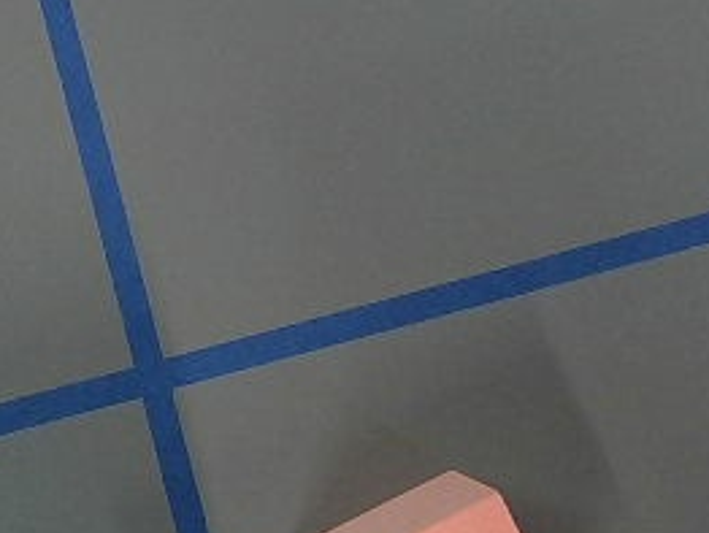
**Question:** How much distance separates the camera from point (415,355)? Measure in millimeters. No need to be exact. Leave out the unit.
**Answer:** 427

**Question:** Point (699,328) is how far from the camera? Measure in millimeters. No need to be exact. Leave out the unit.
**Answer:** 442

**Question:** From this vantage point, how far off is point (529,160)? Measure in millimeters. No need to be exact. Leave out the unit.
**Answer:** 436

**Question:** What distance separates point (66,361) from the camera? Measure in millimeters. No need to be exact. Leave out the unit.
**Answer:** 409

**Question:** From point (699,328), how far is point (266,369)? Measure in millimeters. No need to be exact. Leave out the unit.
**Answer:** 144

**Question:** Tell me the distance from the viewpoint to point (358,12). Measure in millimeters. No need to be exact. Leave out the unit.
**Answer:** 430

